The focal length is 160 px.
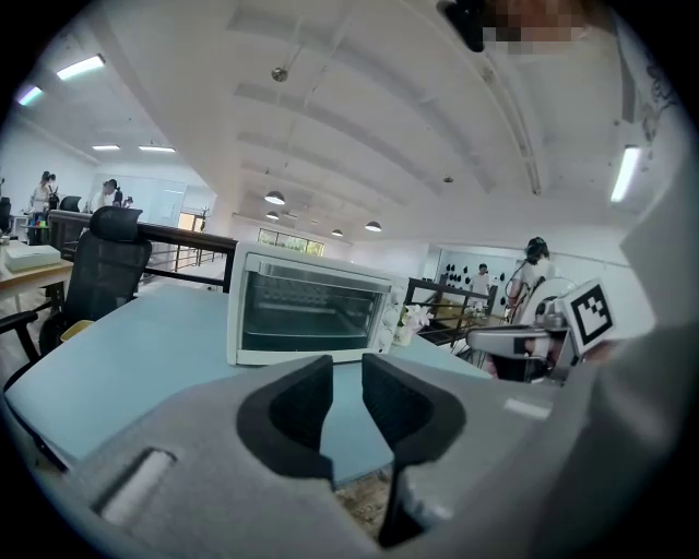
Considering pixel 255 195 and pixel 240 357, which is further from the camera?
pixel 255 195

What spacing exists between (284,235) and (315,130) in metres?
3.790

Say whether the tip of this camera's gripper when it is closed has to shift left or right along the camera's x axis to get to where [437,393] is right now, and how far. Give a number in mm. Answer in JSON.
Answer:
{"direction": "right", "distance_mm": 28}

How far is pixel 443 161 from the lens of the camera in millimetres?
2812

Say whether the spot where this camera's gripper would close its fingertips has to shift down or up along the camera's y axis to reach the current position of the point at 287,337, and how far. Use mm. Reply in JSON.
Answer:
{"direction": "down", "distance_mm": 87}

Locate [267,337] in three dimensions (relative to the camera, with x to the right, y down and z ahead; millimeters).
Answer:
(-171, 134, 315)

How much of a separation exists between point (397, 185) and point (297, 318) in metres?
4.842

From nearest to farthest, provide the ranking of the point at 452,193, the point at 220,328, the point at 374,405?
the point at 374,405, the point at 220,328, the point at 452,193

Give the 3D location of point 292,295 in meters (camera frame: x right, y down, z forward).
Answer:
(-0.120, 0.045, 0.341)

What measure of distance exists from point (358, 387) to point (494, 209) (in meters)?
4.776

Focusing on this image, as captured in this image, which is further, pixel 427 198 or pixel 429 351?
pixel 427 198

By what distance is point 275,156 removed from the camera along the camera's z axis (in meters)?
3.453

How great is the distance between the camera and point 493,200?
303.4 cm

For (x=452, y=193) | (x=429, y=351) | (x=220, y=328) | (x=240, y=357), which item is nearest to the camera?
(x=240, y=357)

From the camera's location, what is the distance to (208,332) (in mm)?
369

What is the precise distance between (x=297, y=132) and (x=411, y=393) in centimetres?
423.8

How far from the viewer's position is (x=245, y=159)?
3.478m

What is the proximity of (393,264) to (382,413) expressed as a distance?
19.038 ft

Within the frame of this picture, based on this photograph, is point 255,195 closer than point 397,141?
No

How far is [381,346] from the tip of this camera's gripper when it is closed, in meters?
0.379

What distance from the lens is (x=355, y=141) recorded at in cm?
290.9

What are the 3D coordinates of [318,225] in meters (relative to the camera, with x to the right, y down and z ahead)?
(-1.130, -1.866, 6.050)

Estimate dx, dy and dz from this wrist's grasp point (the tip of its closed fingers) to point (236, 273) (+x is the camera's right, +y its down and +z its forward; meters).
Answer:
(-0.203, -0.055, 0.146)

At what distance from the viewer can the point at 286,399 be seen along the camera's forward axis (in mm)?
62

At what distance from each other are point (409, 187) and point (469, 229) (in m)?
1.988

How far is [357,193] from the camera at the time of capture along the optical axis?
194.53 inches

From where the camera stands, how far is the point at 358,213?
6066 mm
